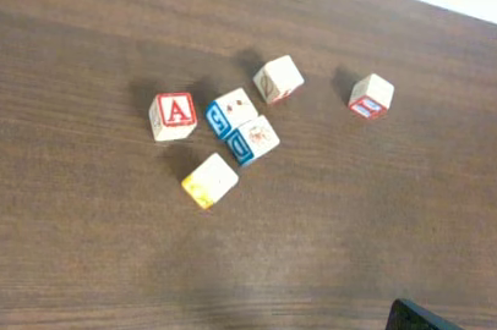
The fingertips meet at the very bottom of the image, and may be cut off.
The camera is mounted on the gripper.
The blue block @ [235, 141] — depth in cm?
35.9 cm
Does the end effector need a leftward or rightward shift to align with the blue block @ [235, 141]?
right
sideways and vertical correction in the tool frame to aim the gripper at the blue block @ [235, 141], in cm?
right: 3.7 cm, then down: 5.1 cm
